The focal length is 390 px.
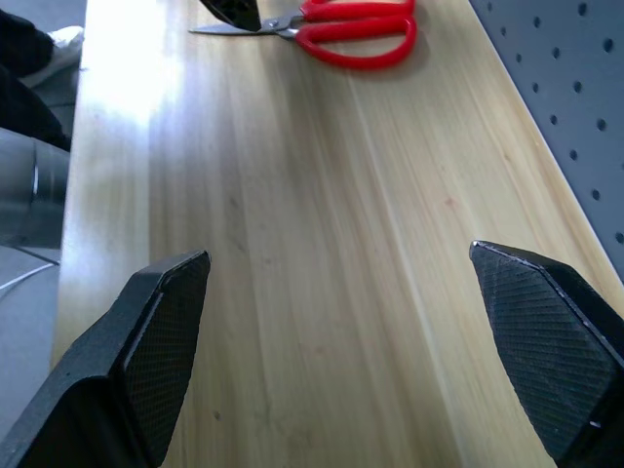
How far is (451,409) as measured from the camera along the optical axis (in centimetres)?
16.6

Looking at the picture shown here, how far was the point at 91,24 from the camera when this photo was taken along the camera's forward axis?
0.293m

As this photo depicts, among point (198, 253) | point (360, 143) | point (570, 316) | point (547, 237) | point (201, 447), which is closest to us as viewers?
point (570, 316)

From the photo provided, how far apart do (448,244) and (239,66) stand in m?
0.180

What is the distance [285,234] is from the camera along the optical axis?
0.684 ft

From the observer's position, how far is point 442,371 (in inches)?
6.79

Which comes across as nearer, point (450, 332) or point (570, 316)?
point (570, 316)

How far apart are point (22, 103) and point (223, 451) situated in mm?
1004

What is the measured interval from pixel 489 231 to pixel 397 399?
98mm

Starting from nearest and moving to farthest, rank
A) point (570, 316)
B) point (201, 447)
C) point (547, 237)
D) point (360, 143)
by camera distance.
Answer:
point (570, 316), point (201, 447), point (547, 237), point (360, 143)

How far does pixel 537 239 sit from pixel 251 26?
22.2cm

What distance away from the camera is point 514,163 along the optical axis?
215 millimetres

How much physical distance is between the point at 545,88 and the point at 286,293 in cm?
18.5

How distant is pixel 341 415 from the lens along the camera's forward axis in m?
0.169

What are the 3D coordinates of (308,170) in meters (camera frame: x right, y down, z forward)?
(0.000, -0.036, 0.224)

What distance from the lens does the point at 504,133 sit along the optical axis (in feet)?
0.734

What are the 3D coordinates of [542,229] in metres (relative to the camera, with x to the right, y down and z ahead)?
(0.122, -0.002, 0.198)

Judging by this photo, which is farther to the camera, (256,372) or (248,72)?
(248,72)

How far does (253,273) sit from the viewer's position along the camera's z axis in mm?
201

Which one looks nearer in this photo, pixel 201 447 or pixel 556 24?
pixel 201 447

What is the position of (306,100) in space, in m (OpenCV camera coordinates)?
(-0.001, -0.084, 0.245)

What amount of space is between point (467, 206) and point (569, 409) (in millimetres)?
154

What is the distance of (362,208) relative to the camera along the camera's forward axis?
212 mm
